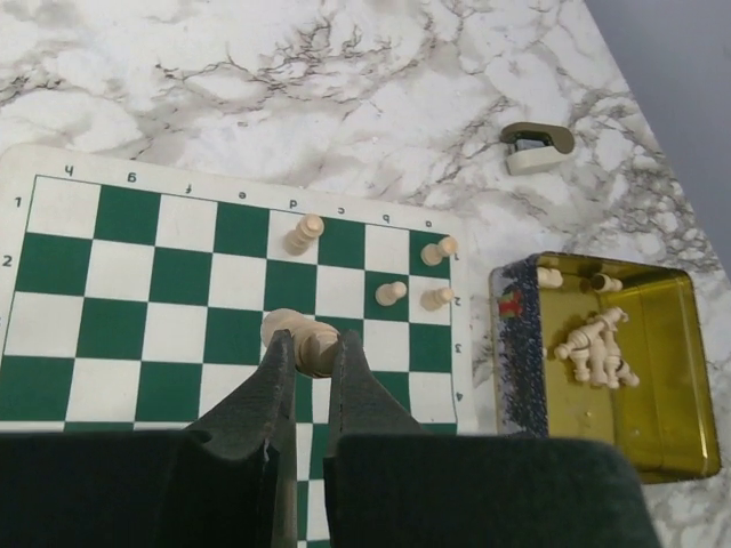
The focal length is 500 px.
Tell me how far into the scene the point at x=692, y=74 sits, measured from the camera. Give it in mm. Estimated at 528 mm.
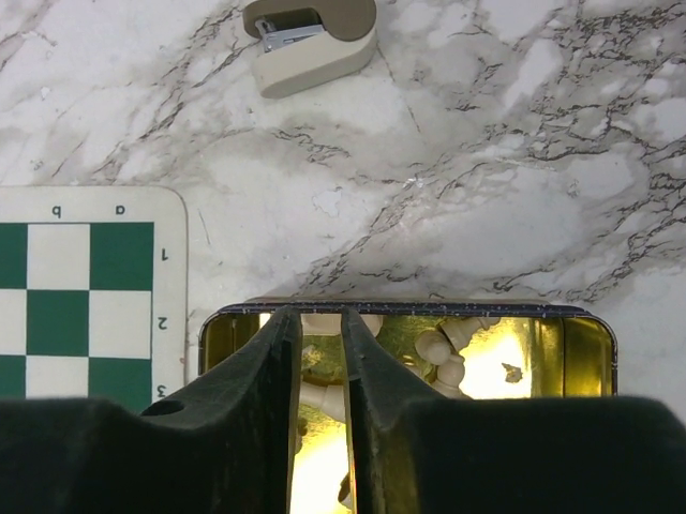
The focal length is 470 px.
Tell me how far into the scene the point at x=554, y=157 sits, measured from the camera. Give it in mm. Estimated at 238 mm.
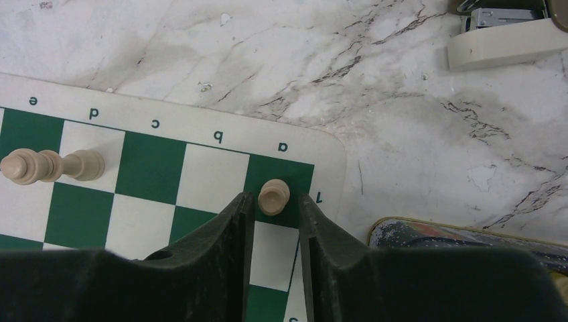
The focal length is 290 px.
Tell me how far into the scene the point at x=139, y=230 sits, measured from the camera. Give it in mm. Estimated at 169 mm.
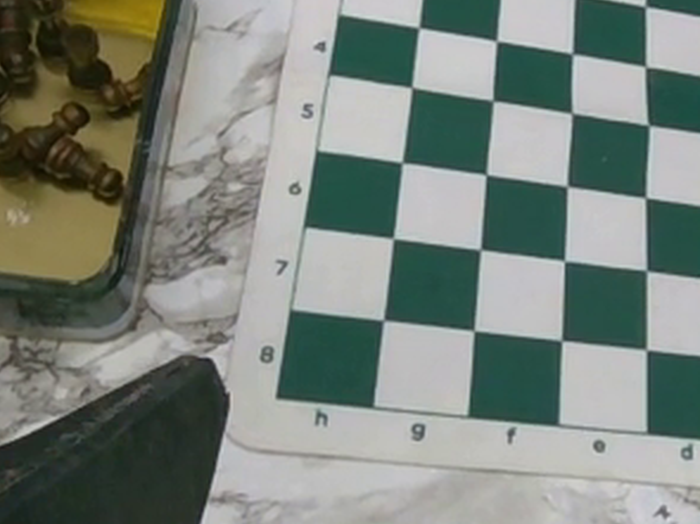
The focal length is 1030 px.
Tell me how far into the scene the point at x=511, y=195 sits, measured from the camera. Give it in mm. Estimated at 450 mm.
